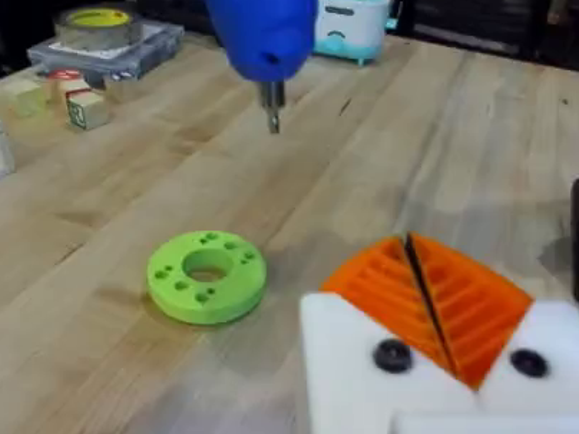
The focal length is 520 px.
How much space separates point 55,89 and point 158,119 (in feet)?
0.43

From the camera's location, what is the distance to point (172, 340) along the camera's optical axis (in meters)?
0.35

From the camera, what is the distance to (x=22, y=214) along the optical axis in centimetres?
45.3

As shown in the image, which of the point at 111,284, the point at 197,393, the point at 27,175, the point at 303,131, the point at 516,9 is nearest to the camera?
the point at 197,393

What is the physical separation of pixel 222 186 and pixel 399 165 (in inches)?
7.77

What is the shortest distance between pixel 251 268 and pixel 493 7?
1.56 metres

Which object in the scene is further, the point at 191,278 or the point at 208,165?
the point at 208,165

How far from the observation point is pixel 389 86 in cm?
75.3

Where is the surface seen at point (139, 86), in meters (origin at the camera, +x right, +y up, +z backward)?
(-0.197, 0.171, -0.687)

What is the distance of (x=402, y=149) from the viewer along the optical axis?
23.74 inches

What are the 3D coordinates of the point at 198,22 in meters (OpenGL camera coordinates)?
(-0.144, 0.309, -0.833)

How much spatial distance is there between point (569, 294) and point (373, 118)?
32.7cm

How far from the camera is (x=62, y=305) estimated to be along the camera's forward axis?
0.37 metres

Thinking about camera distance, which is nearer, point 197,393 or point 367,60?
point 197,393

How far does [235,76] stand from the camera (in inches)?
29.07

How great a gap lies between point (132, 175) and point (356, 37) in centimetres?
43.7

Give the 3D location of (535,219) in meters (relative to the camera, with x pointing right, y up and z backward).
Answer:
(0.238, -0.003, -0.509)

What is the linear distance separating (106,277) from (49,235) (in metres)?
0.07

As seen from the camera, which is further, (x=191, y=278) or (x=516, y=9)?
(x=516, y=9)

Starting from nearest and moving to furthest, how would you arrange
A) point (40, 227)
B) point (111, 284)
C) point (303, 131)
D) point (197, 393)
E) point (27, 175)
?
point (197, 393) → point (111, 284) → point (40, 227) → point (27, 175) → point (303, 131)

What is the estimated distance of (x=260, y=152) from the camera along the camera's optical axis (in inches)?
22.50

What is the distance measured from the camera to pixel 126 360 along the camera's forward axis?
338 mm

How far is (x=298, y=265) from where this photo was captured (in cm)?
42.7
